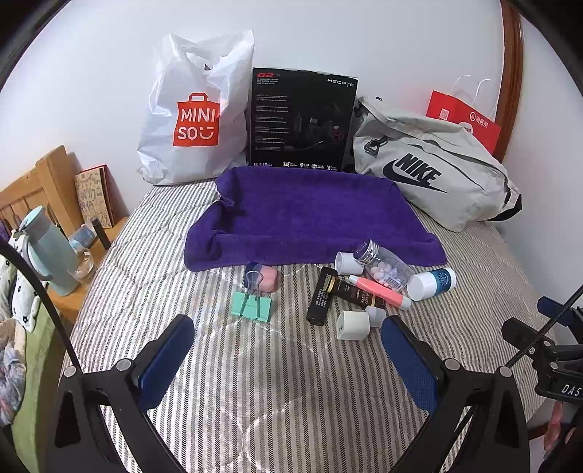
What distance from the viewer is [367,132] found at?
42.2cm

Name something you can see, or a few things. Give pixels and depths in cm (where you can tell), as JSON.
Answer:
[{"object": "pink sponge", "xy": [268, 278], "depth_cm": 25.5}, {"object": "white-and-blue bottle", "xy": [432, 284], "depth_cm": 24.4}, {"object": "clear pill bottle", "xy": [383, 263]}, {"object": "black-brown tube", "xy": [343, 295], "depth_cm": 24.7}, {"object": "purple towel", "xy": [313, 218], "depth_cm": 35.9}, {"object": "wooden bedside shelf", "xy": [67, 304]}]

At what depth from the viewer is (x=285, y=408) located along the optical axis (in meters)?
0.169

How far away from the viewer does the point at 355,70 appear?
14.92 inches

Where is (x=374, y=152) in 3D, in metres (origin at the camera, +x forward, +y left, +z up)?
(0.422, -0.185, 0.215)

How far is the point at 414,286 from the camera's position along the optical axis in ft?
0.845

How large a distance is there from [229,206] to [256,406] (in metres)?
0.268

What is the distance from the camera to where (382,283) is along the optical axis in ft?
0.871

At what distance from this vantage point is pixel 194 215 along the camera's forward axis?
358 mm

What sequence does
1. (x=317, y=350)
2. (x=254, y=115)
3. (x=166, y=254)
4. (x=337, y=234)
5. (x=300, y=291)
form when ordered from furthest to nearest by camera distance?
1. (x=254, y=115)
2. (x=337, y=234)
3. (x=166, y=254)
4. (x=300, y=291)
5. (x=317, y=350)

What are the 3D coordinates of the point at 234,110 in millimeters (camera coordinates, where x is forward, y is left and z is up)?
(340, 98, 260)

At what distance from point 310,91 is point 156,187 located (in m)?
0.383

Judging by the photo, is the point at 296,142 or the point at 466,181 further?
the point at 296,142

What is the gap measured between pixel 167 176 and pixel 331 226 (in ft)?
1.113

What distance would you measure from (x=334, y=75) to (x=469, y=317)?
1.594 ft

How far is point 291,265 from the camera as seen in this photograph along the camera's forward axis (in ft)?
0.963

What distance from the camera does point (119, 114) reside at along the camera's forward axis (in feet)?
1.318

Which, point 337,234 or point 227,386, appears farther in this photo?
point 337,234
